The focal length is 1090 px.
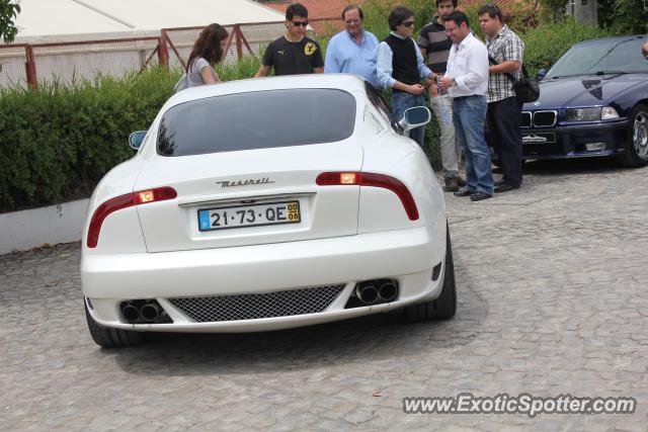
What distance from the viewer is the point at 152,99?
37.1 ft

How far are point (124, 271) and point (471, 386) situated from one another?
1832 mm

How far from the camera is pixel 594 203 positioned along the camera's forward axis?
33.5 feet

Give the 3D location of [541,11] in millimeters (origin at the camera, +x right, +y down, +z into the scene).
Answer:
(5261, -4955, 26484)

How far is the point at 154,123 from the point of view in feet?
21.5

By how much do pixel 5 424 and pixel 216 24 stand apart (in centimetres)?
523

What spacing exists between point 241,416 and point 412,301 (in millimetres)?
1252

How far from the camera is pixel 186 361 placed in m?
5.95

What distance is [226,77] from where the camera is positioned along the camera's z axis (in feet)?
41.9

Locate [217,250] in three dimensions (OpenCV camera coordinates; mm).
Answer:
(-532, 171, 5445)

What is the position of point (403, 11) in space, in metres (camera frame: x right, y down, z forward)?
(0.80, -2.06, 11.03)

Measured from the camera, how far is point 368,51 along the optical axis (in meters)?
11.1

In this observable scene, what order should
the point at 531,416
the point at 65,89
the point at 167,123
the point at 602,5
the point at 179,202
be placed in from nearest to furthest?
the point at 531,416
the point at 179,202
the point at 167,123
the point at 65,89
the point at 602,5

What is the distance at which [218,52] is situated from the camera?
31.5ft

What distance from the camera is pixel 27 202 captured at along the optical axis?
410 inches

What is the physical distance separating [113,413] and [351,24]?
6685 mm

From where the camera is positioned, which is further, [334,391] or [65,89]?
[65,89]

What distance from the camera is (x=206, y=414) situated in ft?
16.1

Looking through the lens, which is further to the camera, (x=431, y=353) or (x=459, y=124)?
(x=459, y=124)

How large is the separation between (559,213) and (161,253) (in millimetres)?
5205

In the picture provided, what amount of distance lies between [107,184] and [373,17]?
29.0 meters

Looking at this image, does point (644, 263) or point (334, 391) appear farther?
point (644, 263)

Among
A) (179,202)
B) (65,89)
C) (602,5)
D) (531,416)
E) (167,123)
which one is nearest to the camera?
(531,416)
